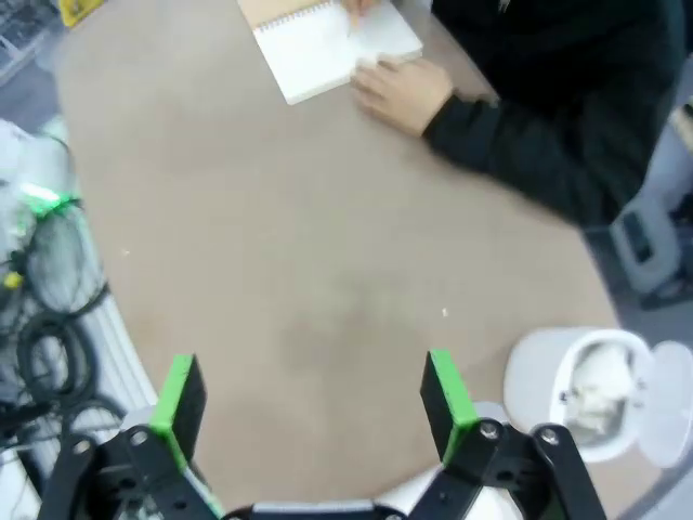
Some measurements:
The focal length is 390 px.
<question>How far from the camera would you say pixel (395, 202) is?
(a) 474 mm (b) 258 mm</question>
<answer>(a) 474 mm</answer>
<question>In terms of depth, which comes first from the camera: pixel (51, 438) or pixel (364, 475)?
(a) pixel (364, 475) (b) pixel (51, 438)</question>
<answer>(a) pixel (364, 475)</answer>
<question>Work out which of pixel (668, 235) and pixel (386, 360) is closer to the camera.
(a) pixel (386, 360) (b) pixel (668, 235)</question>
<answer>(a) pixel (386, 360)</answer>
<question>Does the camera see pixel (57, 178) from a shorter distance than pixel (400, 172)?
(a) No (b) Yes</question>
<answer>(a) No</answer>
